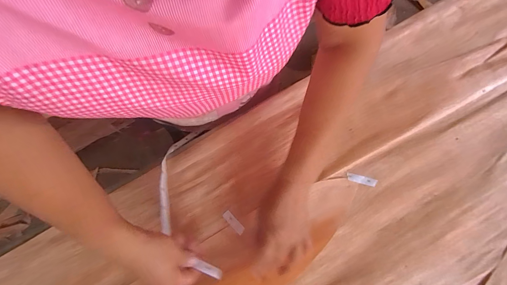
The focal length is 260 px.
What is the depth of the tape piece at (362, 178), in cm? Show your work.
Edge pixels: (346, 176), (376, 183)
Actual span ≈ 5.4 cm
Span in pixels = sqrt((376 - 346)^2 + (183 - 176)^2) = 31 px
Depth = focal length * actual span / span in pixels = 260 * 5.4 / 31 = 45.3 cm
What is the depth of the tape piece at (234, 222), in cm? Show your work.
Edge pixels: (223, 212), (242, 233)
Actual span ≈ 4.6 cm
Span in pixels = sqrt((242 - 223)^2 + (233 - 212)^2) = 28 px
Depth = focal length * actual span / span in pixels = 260 * 4.6 / 28 = 42.7 cm
